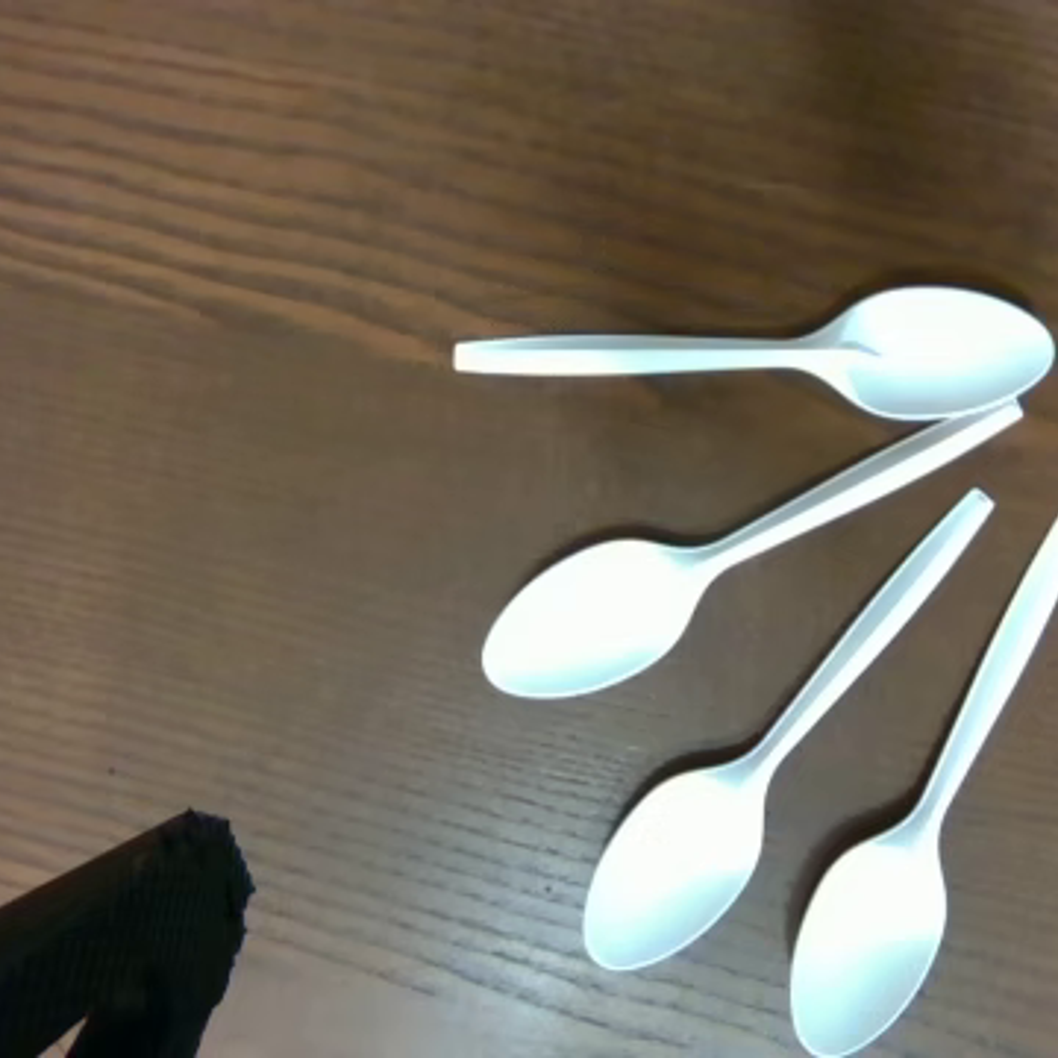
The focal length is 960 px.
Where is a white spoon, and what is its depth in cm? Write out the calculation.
Pixel: (936, 351)
Edge pixels: (456, 352), (1053, 352)
Size in pixels = 1053 - 456 = 597 px
Physical size ≈ 17.0 cm
Distance from the camera = focal length * physical size / size in pixels = 960 * 17.0 / 597 = 27.3 cm
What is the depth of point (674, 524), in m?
0.28
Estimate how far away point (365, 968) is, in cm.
27.5
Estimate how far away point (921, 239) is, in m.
0.28
